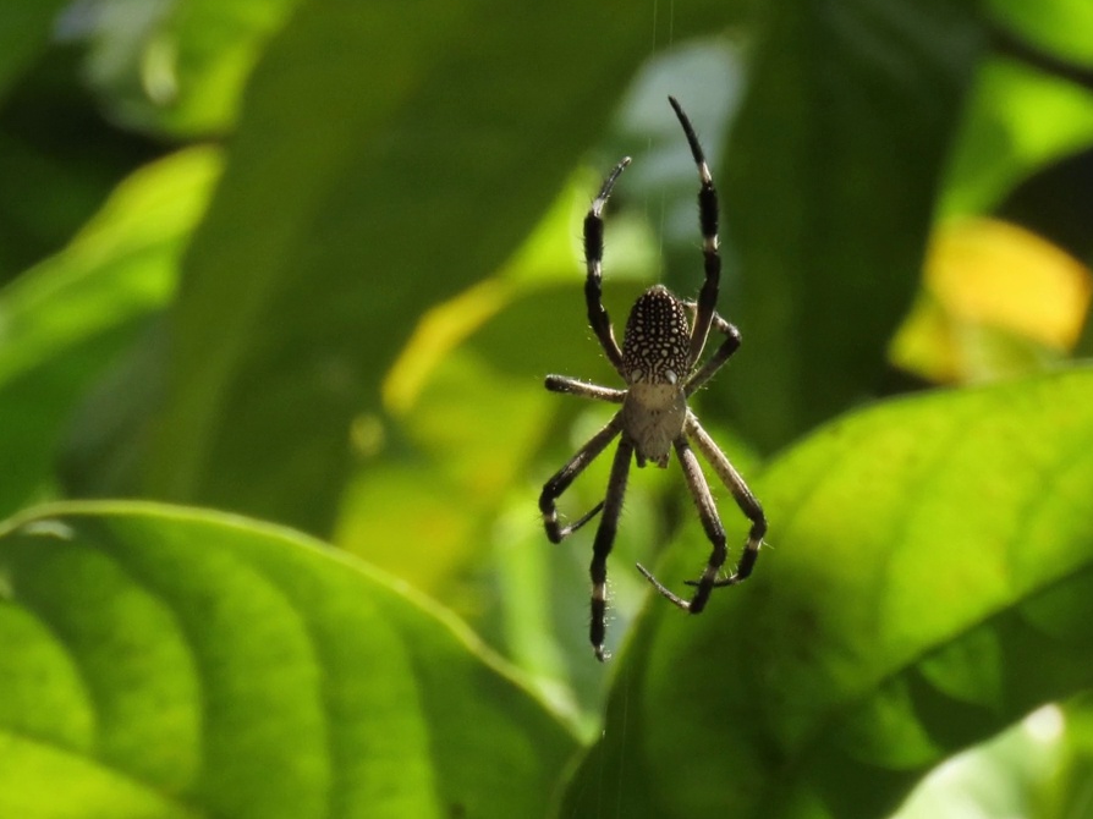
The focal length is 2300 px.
Say which is nearer to the lens: the large green leaf seen at (x=968, y=577) or the spider.

The large green leaf is closer.

Next: overall length of the spider.

60 mm or so.

